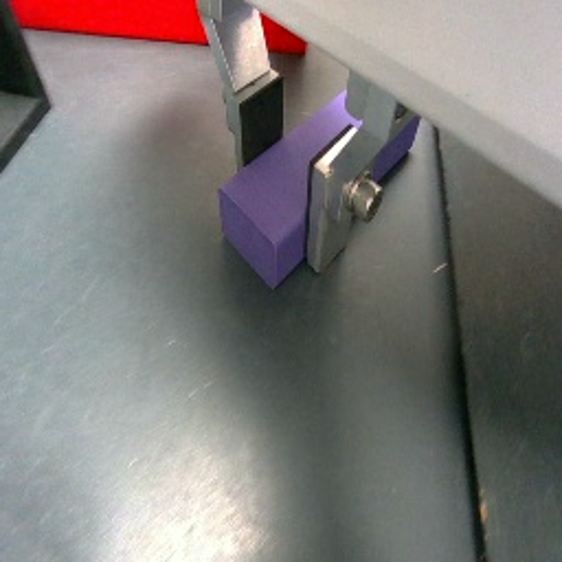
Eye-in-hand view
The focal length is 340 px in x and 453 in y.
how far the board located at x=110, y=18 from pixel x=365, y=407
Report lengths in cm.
23 cm or so.
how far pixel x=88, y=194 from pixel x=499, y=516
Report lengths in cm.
18 cm or so.
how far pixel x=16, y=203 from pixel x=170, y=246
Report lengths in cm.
8 cm or so.
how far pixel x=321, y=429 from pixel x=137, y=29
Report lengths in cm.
22 cm or so.
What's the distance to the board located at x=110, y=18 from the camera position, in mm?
219 mm or so.
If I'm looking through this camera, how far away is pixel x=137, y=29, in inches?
Approximately 9 in.
